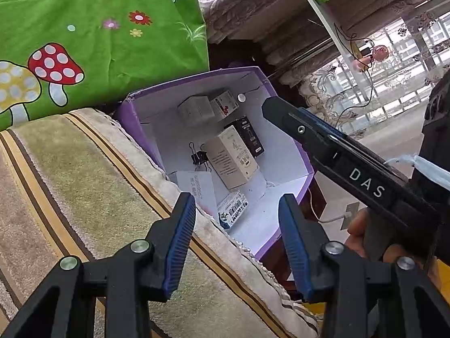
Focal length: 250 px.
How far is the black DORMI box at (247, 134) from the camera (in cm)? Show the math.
Physical size ≈ 8.8 cm
Endpoints: (234, 121), (263, 151)
Size in the image = √((263 − 234)² + (151 − 121)²) = 42 px
Distance from the camera = focal length × physical size / size in the image = 250 × 8.8 / 42 = 52.4 cm
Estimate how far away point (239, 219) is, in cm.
42.9
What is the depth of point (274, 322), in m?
0.140
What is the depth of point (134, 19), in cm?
29.6
